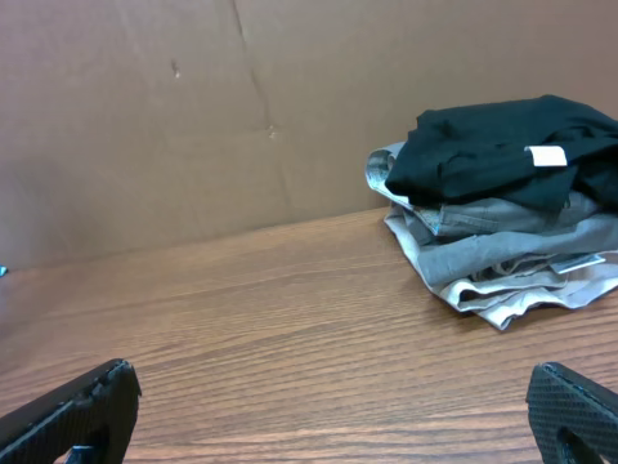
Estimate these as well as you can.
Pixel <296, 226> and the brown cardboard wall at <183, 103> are two hundred thirty-four millimetres apart.
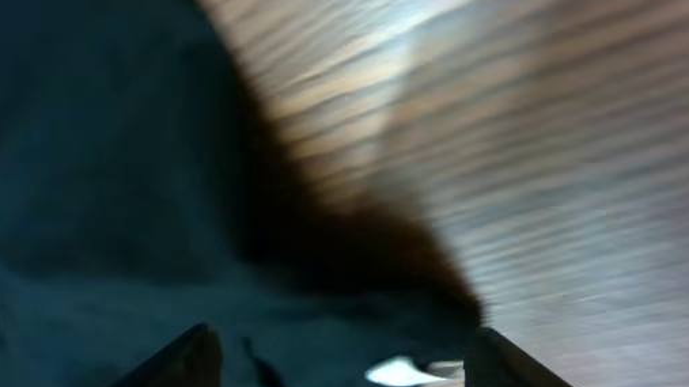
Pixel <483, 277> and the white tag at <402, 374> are sixty-five millimetres apart.
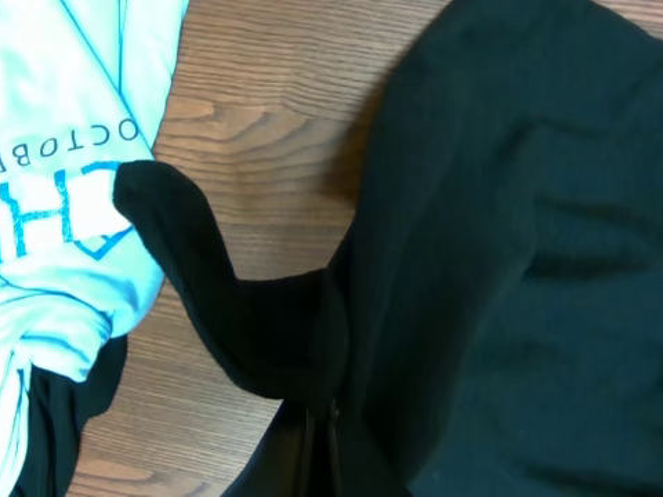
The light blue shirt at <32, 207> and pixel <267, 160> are one hundred sixty millimetres apart.
